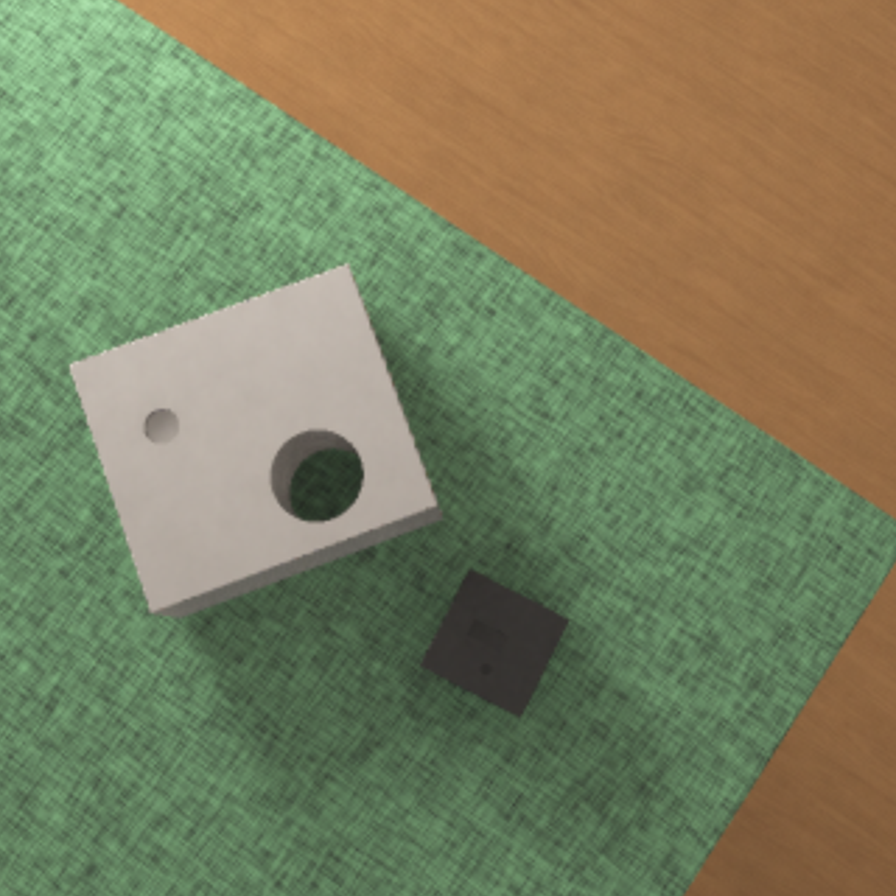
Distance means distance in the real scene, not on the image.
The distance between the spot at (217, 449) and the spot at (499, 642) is 0.19 metres.
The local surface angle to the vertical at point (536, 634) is 90 deg.
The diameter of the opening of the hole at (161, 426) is 0.02 metres.
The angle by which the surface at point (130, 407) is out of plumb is 89 deg.
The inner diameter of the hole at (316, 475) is 0.05 metres.
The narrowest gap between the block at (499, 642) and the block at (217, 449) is 0.04 metres.
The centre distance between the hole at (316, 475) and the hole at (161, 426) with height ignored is 0.09 metres.
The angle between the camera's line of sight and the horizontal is 81 deg.
